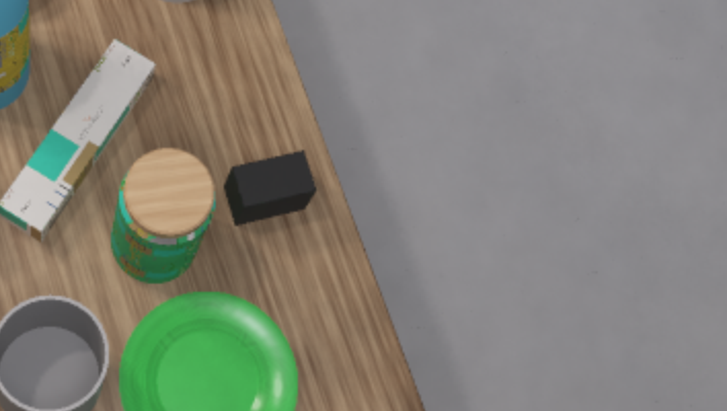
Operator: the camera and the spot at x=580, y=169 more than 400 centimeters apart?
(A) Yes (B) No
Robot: B
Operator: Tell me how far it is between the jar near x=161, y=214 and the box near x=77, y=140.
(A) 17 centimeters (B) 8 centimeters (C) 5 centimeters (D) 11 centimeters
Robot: A
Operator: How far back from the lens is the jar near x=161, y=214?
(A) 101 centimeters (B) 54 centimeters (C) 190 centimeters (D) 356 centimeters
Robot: A
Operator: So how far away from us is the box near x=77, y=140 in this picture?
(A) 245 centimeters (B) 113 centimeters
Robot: B
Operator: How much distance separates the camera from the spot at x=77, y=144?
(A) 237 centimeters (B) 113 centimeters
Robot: B
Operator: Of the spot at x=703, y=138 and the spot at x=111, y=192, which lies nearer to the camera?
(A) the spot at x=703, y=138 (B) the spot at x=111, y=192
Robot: B
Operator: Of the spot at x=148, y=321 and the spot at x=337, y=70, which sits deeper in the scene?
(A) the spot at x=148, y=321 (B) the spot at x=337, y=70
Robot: B
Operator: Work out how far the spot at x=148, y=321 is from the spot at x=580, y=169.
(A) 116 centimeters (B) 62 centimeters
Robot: A
